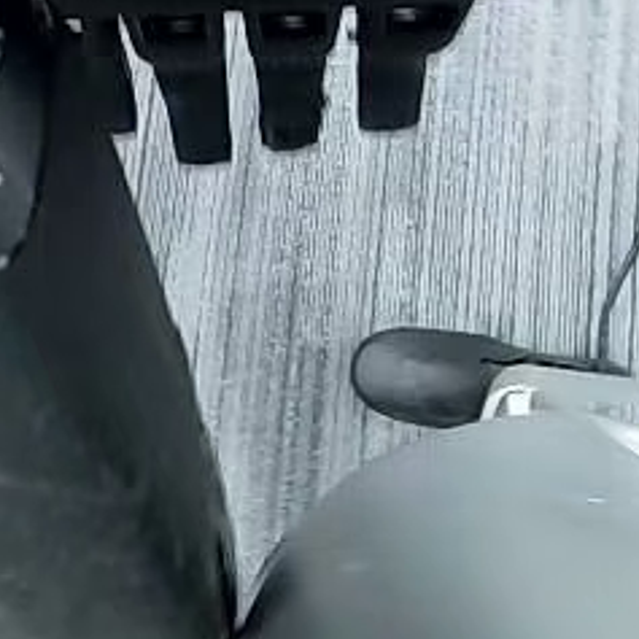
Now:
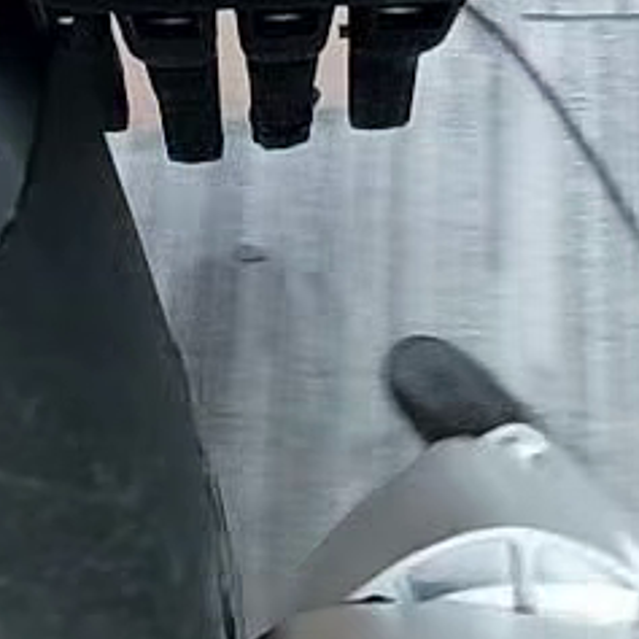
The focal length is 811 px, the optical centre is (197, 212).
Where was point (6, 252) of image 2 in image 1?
on the gripper
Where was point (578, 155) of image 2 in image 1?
out of view
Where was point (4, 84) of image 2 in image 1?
on the gripper
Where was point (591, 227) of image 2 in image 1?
out of view
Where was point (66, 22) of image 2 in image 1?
on the gripper
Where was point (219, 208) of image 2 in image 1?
out of view
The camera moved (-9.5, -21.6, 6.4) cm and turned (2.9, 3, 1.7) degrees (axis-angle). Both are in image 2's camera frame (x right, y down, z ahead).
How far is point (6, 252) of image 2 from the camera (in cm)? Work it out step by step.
Match in image 1: it moves with the camera, so can't triangulate
Depth ≈ 6.9 cm
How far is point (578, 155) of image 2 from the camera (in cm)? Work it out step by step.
Match in image 1: out of view, so can't triangulate
Depth ≈ 61.9 cm
